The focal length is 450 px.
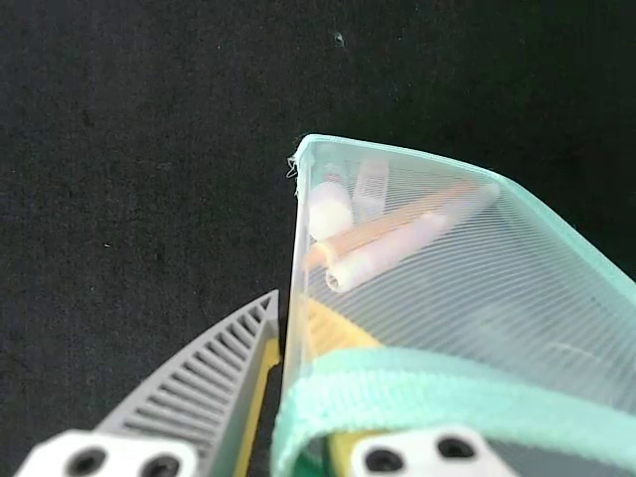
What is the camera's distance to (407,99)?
221 millimetres

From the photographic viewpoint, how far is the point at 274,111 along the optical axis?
22.3 cm

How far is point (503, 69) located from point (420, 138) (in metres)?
0.049

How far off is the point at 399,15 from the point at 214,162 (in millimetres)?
113

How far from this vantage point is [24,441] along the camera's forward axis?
10.72 inches

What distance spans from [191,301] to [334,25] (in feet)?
0.524

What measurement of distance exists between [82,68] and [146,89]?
0.031 metres

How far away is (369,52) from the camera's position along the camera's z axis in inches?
8.49

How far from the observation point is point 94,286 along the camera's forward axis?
246mm

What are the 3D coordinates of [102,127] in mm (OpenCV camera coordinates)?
(-101, -52, 225)

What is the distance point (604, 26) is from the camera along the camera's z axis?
21.4 centimetres

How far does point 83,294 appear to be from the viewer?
9.75 inches

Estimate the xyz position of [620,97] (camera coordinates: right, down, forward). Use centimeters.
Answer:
(15.5, -6.7, 22.3)

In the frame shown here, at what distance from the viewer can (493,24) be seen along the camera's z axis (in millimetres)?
213

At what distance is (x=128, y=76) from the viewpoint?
0.219m

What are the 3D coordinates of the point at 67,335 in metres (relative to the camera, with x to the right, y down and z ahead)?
(-0.135, 0.057, 0.254)

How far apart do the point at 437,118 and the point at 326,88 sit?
0.187 ft

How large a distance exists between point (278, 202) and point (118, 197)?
0.082 metres
